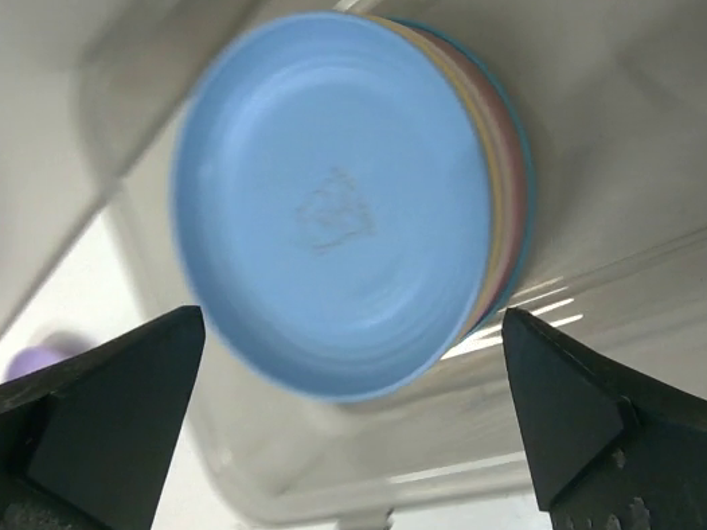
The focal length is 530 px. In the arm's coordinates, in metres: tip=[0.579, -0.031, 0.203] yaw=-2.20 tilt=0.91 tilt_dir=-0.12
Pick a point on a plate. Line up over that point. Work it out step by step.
Plate: pixel (334, 193)
Spot straight below the gripper: (479, 274)
Error right in the image ~ -0.082 m
Error up in the image ~ 0.036 m
Image right, in the arm's axes = (cos(yaw), sin(yaw)) = (cos(-2.20), sin(-2.20)) = (-0.589, -0.808)
Image up, in the arm's axes = (-sin(yaw), cos(yaw)) = (0.808, -0.589)
Move = error right * image right + error up * image up = -0.082 * (-0.589, -0.808) + 0.036 * (0.808, -0.589) = (0.077, 0.045) m
Goal = tip + move = (0.579, -0.031) + (0.077, 0.045) = (0.656, 0.014) m
Distance to move = sqrt(0.077**2 + 0.045**2) = 0.089 m
Lined up already (within 0.02 m)? 0.089 >= 0.02, so no
